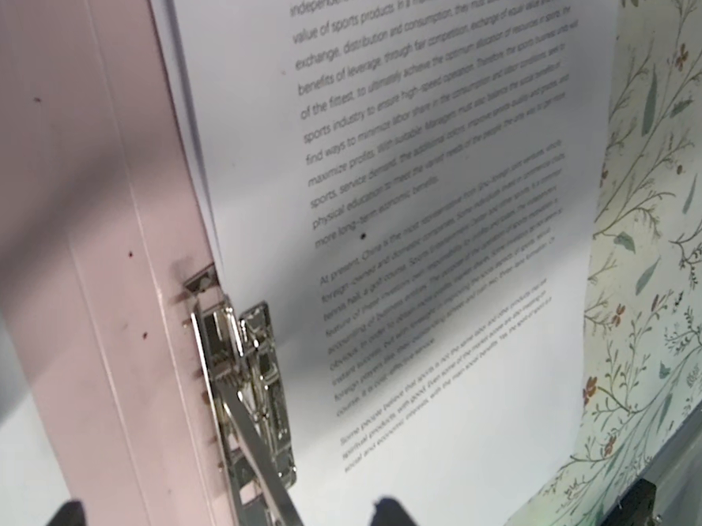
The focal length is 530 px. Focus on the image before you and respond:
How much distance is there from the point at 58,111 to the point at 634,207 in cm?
32.2

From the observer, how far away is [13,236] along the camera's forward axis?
0.329 feet

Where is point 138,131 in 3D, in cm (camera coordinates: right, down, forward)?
(-4.9, -2.9, 11.4)

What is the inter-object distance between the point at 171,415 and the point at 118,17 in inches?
3.83

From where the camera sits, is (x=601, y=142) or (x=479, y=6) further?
(x=601, y=142)

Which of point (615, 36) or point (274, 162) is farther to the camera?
point (615, 36)

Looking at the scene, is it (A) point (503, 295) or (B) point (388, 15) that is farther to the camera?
(A) point (503, 295)

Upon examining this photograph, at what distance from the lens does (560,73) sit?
0.796ft

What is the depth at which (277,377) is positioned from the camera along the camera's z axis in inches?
6.53

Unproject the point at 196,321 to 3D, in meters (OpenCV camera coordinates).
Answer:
(-0.042, 0.015, 0.140)

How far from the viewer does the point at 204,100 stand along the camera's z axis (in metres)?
0.124

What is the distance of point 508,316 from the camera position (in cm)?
26.8

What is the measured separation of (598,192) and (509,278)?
7.7 centimetres

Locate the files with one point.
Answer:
(413, 122)

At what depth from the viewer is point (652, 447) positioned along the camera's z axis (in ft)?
1.638

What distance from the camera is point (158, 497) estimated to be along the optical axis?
5.80 inches

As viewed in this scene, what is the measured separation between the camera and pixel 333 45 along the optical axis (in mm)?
150
